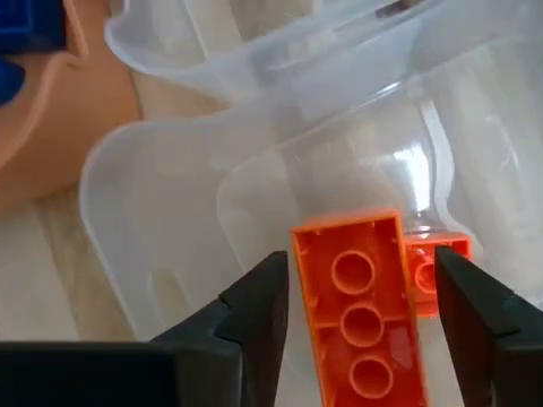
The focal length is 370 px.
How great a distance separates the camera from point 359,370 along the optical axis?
11.4 cm

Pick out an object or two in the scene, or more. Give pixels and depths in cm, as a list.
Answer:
- orange block (358, 300): 11.6 cm

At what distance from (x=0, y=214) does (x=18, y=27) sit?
0.315 feet

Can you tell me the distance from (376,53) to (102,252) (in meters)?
0.17

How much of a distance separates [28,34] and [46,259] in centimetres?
11.1

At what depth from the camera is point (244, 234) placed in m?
0.18

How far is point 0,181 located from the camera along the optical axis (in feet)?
0.43

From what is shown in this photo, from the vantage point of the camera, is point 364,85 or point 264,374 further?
point 364,85

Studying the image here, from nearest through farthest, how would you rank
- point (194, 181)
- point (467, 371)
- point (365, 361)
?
point (467, 371) < point (365, 361) < point (194, 181)

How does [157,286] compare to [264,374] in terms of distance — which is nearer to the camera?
[264,374]

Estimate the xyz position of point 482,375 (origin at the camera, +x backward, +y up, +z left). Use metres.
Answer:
(-0.064, -0.032, -0.039)

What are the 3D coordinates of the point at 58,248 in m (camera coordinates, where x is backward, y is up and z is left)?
(-0.203, -0.024, 0.112)

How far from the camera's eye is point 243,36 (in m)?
0.18

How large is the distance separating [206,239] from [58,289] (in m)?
0.09

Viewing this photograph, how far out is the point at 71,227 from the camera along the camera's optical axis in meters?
0.20

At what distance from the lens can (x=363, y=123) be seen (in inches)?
6.76

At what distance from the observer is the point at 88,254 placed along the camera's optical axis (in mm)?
200

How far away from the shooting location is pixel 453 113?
0.16 meters
